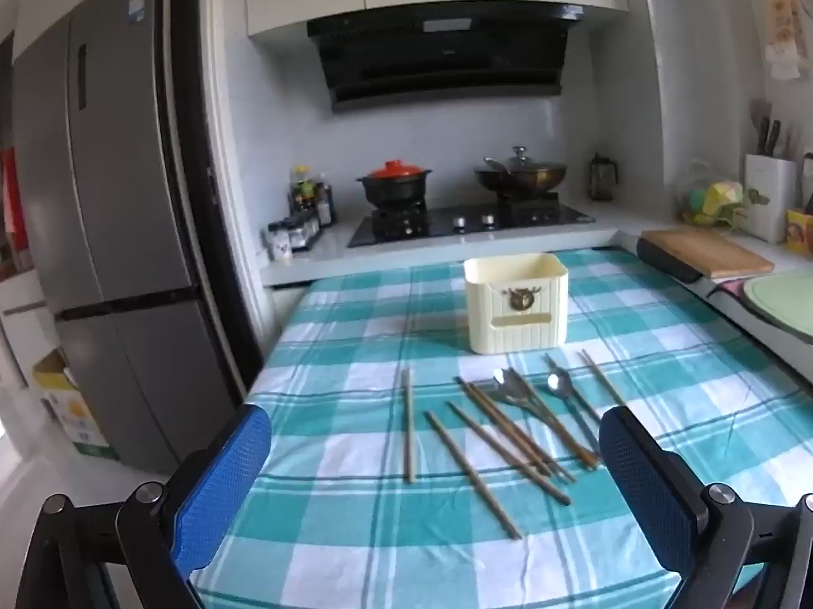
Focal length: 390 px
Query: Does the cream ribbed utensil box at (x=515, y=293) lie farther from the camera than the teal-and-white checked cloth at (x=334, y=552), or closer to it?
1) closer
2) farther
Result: 2) farther
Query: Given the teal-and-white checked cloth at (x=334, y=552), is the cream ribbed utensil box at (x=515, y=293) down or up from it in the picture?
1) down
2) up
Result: 2) up
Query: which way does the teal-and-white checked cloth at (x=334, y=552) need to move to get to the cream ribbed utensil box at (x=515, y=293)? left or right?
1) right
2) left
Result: 1) right
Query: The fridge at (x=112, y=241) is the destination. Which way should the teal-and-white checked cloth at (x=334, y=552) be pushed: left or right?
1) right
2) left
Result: 2) left
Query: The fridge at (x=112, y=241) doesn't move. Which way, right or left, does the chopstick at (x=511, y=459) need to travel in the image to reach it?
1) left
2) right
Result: 1) left
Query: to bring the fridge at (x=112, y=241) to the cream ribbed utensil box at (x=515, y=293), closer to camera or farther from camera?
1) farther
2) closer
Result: 2) closer
